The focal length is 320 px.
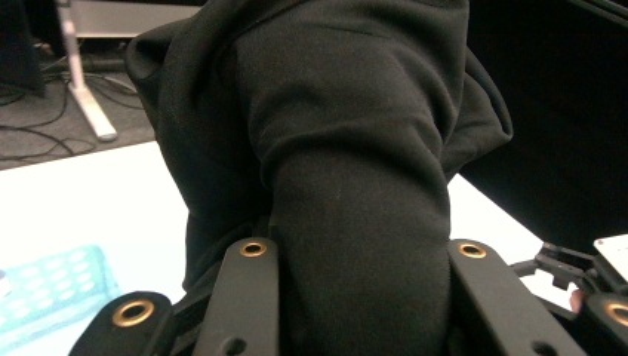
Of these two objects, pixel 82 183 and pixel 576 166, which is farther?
pixel 576 166

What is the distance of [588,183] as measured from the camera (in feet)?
3.598

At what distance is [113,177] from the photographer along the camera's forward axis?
432 millimetres

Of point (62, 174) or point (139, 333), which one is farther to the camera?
point (62, 174)

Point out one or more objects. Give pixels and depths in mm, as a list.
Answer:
- white table (89,200): 389 mm
- black cloth (333,140): 73 mm
- pale blue basket (51,292): 267 mm

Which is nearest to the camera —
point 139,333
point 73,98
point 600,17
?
point 139,333

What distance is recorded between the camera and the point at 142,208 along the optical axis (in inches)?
15.60

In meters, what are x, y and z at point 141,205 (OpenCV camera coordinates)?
(-0.215, 0.034, 0.398)

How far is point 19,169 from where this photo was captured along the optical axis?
398 millimetres

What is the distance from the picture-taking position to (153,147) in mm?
492

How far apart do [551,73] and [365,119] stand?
4.338 feet

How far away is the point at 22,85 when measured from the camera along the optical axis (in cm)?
122.7

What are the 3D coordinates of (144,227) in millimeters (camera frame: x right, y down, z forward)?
(-201, 58, 379)

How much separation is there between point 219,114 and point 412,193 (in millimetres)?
60

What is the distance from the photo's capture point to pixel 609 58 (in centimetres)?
96.0

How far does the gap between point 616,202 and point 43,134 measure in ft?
6.916

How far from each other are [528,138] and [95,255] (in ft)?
4.455

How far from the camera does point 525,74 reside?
1.134 metres
